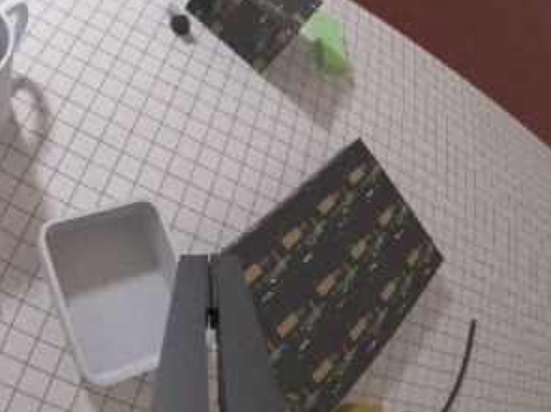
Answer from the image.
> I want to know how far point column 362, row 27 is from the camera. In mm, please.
577
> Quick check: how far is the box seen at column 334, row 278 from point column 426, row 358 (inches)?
6.7
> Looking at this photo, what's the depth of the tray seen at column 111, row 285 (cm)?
32.5
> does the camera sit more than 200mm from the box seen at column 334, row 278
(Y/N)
Y
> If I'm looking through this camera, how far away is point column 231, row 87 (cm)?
43.7
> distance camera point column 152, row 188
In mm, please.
366
